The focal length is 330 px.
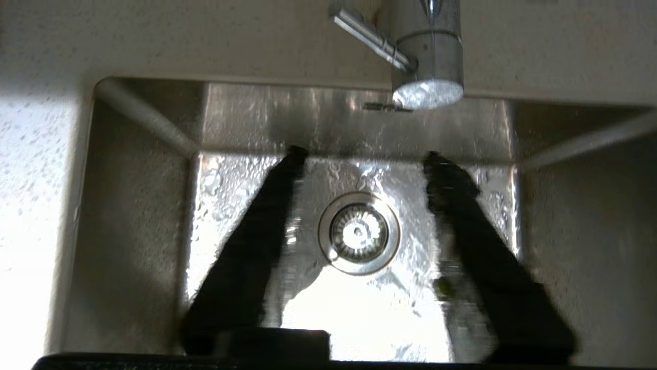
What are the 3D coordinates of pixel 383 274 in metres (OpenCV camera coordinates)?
(0.073, 0.112, 0.466)

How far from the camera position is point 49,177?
0.25 m

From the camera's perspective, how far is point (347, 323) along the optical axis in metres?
0.46

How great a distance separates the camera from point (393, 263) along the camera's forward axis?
1.536 ft

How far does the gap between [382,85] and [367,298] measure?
295 millimetres

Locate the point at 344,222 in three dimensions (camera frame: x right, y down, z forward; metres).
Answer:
(0.020, 0.042, 0.471)

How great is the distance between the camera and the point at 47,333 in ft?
0.79

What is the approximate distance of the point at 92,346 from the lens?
284 mm

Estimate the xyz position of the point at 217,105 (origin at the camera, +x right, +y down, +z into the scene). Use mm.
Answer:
(-108, -84, 326)

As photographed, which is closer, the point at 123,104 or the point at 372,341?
the point at 123,104

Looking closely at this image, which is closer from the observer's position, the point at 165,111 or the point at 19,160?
the point at 19,160

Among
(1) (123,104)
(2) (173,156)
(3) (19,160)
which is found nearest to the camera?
(3) (19,160)

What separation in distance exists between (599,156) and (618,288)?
131 mm

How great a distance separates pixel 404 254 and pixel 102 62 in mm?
396

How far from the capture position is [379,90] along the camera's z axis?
0.28 meters

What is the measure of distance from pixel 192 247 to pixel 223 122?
0.609 feet

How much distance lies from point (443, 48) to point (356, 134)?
0.621 ft

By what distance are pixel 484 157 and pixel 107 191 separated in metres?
0.43

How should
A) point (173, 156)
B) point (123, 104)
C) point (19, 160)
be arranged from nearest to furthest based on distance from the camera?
point (19, 160) → point (123, 104) → point (173, 156)

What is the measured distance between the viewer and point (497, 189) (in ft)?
1.58

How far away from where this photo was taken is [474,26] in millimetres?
292

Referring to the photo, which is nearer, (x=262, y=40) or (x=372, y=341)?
(x=262, y=40)

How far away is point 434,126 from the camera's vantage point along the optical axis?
1.170 ft
